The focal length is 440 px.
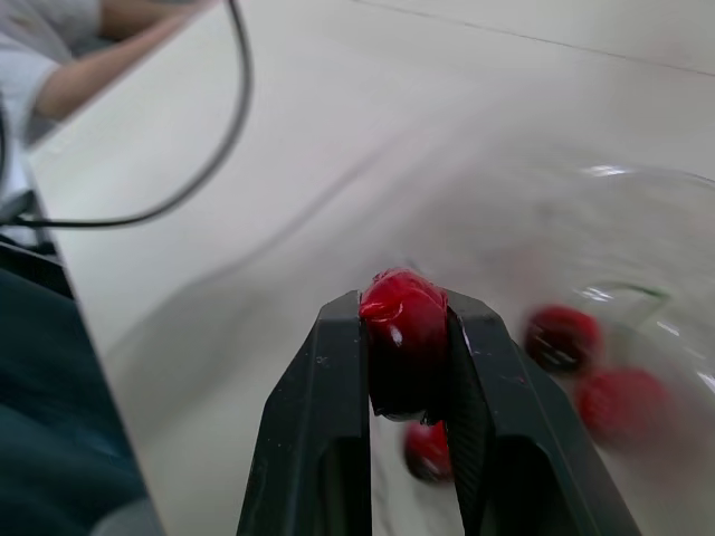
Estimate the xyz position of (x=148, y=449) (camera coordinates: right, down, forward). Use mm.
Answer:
(-116, 99, 244)

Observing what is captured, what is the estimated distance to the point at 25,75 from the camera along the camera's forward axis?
25.24 inches

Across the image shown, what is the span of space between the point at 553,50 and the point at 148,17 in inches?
31.76

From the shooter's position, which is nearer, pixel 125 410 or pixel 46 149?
pixel 125 410

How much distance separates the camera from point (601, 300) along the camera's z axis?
7.45 inches

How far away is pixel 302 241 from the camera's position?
0.935 feet

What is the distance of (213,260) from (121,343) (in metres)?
0.083

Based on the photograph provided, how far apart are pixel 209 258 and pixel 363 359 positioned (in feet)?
0.869

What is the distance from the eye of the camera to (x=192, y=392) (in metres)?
0.252

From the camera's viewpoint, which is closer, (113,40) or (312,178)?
(312,178)

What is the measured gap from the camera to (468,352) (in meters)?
0.068

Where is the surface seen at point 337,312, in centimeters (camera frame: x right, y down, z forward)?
(-0.3, 0.7, 7.9)

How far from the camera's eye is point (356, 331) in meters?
0.073

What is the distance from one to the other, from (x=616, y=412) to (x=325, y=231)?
185mm

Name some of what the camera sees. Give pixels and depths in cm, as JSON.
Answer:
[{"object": "red cherry", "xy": [404, 318], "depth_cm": 7.8}]

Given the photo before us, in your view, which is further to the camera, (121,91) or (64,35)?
(64,35)

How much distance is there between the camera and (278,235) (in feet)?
0.973

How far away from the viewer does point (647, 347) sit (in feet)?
0.568
